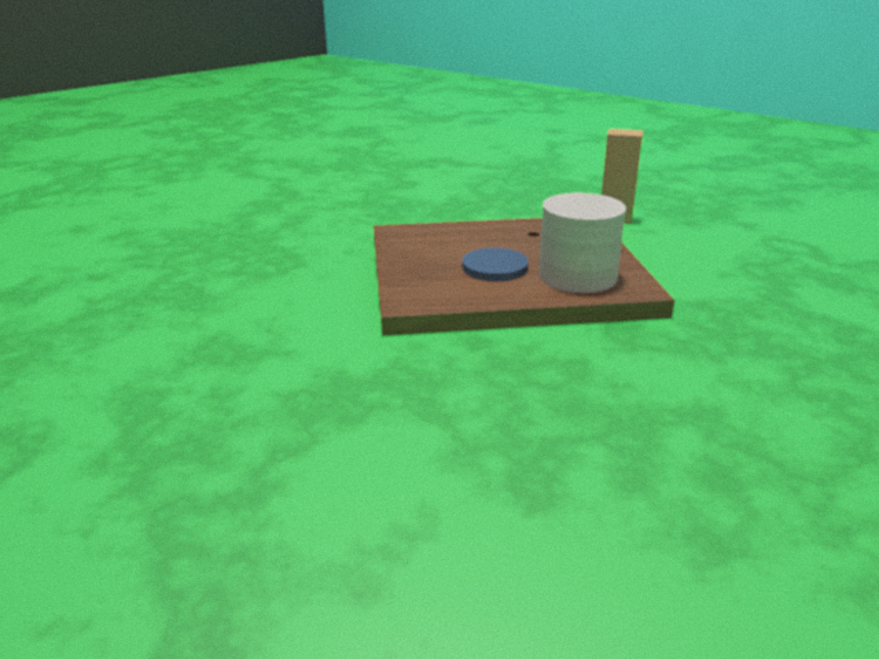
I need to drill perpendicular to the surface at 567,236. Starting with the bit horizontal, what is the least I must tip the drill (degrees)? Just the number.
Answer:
0
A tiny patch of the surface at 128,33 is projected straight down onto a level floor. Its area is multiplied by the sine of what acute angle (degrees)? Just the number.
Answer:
0
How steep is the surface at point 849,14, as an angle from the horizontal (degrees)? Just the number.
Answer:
90
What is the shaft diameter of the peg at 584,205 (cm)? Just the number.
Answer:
5.4
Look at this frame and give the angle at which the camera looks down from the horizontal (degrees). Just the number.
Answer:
28
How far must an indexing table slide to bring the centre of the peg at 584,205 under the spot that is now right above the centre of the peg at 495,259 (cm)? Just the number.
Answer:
5.8
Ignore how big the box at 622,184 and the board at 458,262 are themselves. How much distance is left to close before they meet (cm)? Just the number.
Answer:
2.0
